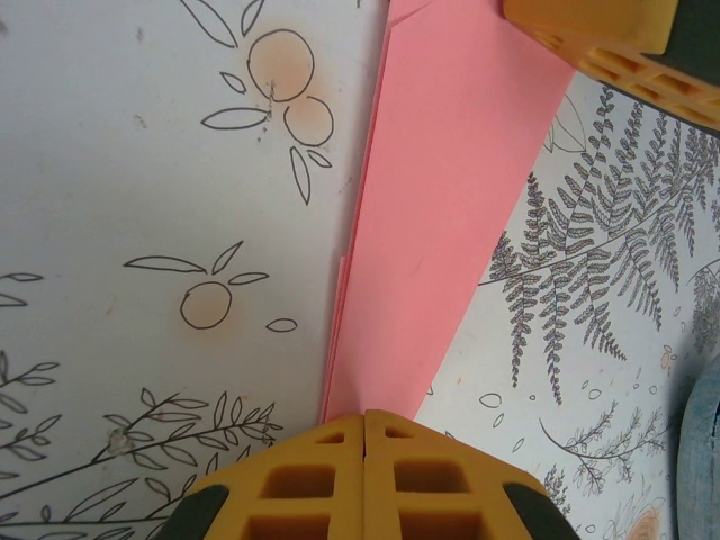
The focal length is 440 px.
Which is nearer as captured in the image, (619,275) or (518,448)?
(518,448)

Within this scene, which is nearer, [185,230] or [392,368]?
[185,230]

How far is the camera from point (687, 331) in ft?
0.655

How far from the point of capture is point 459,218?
10.3 centimetres

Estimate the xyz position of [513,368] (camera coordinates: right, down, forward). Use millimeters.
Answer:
(45, 28, 126)

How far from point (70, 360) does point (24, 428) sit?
1.1cm

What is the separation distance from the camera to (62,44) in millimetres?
57

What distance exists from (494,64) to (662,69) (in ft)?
0.116

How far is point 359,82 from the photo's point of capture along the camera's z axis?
84 millimetres

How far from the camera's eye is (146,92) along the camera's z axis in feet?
0.209

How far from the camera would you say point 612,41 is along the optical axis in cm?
7.7

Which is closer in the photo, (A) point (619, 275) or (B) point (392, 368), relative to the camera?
(B) point (392, 368)

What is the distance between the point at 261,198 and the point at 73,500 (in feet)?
0.179

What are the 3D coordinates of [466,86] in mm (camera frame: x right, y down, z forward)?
(24, -41, 97)

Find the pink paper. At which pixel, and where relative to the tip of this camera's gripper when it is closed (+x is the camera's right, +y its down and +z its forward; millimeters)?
(450,203), offset (20, -50, 7)

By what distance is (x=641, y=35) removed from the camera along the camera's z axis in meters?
0.072

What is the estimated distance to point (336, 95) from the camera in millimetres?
81

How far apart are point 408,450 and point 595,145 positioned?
0.365ft
